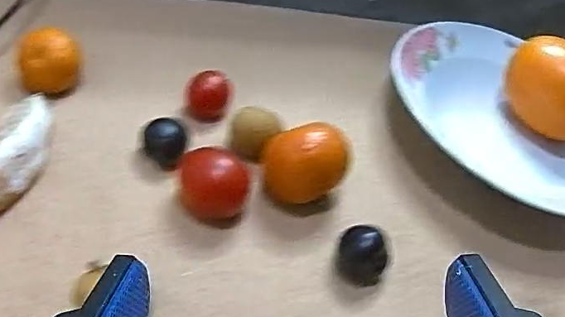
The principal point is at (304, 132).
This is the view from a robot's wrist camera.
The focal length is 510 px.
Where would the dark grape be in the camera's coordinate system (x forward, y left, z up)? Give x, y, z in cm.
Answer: (20.4, -2.7, -5.2)
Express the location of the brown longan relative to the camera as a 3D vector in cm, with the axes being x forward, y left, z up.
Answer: (24.4, 1.9, -0.2)
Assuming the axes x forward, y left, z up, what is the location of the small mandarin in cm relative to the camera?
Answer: (24.0, 12.7, 3.4)
